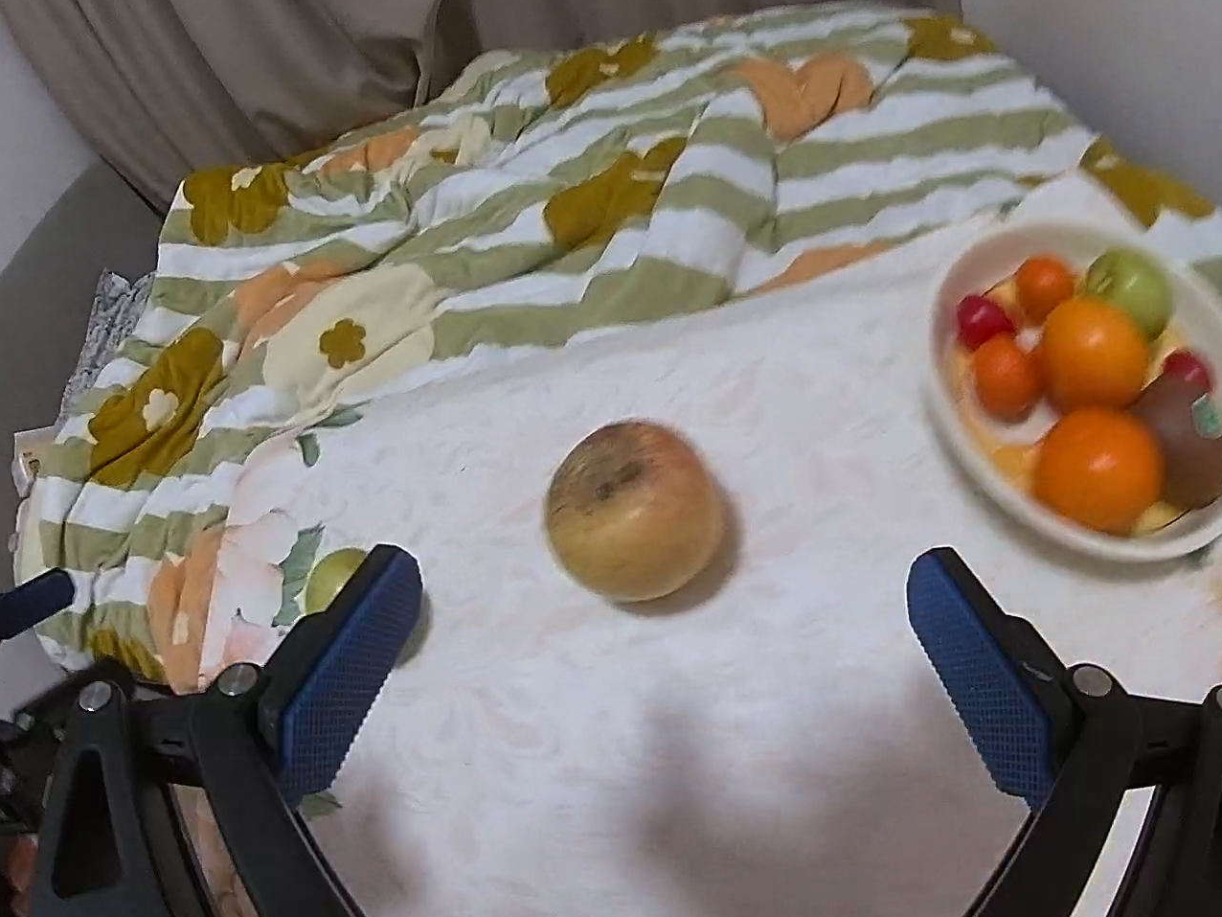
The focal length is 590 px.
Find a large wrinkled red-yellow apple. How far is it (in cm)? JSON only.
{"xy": [634, 506], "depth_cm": 20.8}
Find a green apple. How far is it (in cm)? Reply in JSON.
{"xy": [1123, 277], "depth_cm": 21.7}
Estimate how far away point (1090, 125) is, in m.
0.75
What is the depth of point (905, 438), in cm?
26.0
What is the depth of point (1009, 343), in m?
0.23
